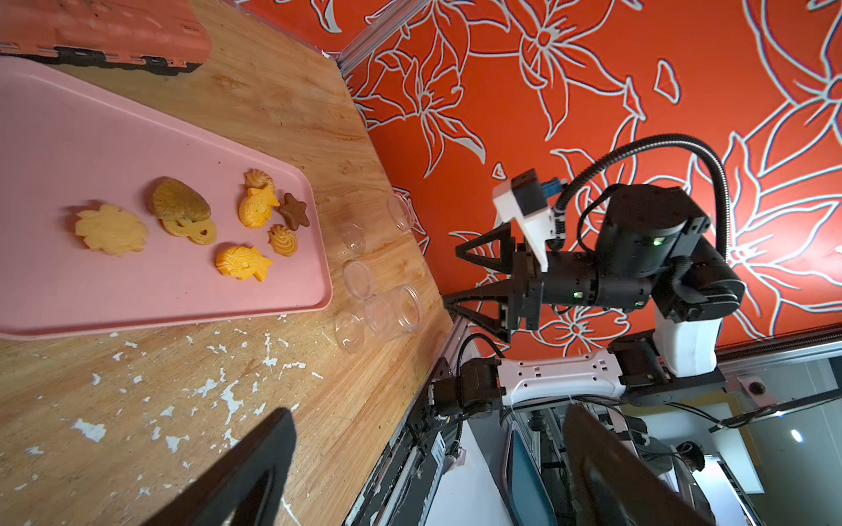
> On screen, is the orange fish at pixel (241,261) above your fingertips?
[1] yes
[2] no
1
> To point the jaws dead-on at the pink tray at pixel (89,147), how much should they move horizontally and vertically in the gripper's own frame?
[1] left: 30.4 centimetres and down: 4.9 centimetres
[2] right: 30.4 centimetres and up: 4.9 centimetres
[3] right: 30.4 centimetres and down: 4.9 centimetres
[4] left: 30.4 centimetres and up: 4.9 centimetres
4
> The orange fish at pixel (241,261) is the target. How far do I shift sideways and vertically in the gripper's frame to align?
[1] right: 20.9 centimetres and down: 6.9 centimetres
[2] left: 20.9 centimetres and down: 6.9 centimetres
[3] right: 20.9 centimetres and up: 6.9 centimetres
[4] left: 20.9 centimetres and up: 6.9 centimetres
2
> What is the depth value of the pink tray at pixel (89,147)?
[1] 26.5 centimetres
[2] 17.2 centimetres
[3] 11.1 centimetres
1
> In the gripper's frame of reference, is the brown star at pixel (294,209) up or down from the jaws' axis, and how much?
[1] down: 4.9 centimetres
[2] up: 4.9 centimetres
1
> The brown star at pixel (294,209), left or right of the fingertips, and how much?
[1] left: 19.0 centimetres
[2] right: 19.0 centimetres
1
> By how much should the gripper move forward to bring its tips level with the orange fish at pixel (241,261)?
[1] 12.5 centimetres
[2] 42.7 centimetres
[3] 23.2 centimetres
3
